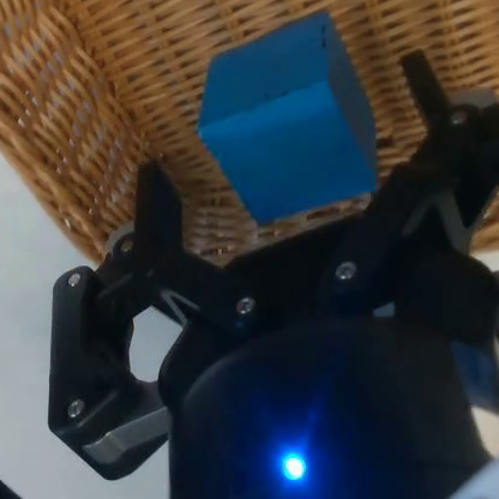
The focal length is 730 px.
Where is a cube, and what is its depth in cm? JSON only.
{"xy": [292, 119], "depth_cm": 24.6}
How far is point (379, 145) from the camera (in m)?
0.308
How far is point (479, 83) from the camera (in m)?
0.286
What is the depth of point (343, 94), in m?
0.254
